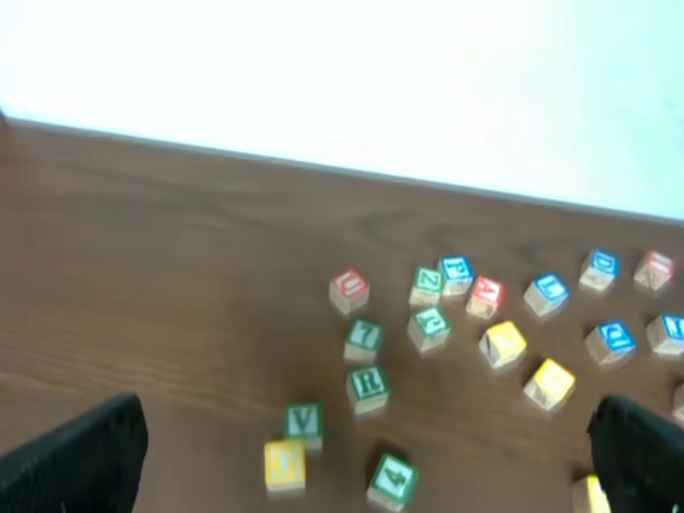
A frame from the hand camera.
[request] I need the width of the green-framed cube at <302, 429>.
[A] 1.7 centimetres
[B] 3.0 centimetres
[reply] B
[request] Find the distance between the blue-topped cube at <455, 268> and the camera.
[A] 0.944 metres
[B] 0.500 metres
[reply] B
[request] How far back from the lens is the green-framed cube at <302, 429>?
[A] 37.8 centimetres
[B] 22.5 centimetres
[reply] A
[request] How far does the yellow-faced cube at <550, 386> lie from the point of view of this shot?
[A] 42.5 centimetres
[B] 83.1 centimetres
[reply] A
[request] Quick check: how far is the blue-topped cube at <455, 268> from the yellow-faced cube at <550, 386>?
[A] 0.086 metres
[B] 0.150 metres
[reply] B
